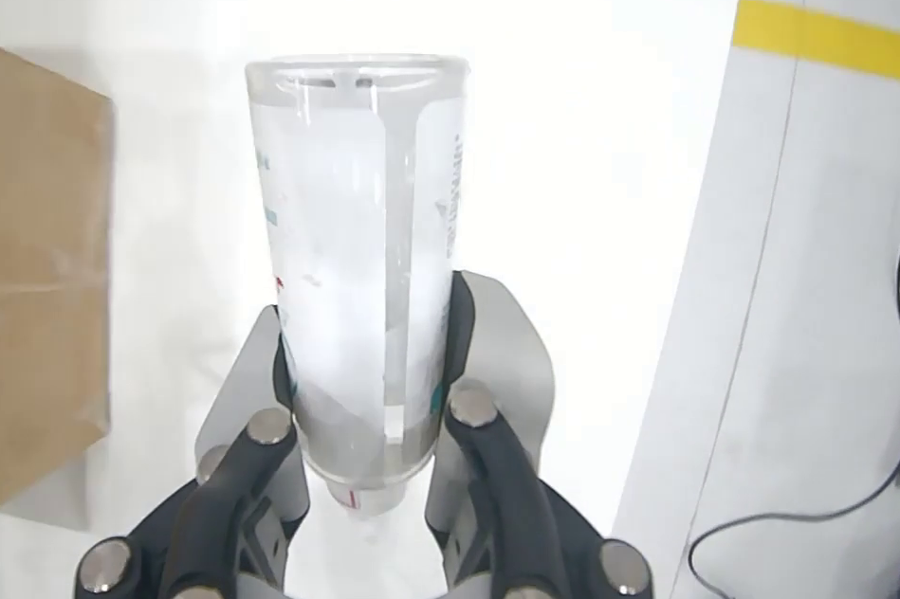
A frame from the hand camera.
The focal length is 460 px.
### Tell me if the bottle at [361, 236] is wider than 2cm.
Yes

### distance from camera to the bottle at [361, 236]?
Around 3.1in

